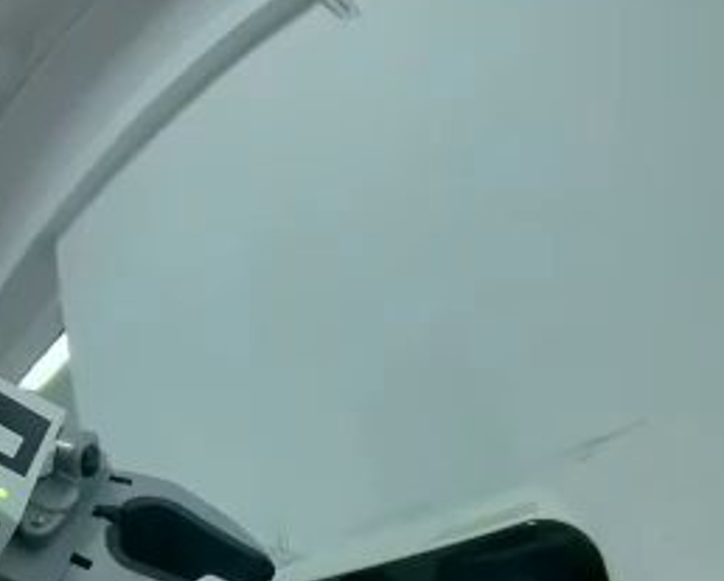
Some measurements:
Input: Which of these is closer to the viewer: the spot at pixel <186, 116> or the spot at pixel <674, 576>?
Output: the spot at pixel <674, 576>
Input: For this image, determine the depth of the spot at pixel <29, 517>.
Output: 4.9 inches
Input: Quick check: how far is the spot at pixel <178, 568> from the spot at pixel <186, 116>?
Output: 43.3 inches
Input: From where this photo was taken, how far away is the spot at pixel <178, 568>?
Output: 7.8 inches
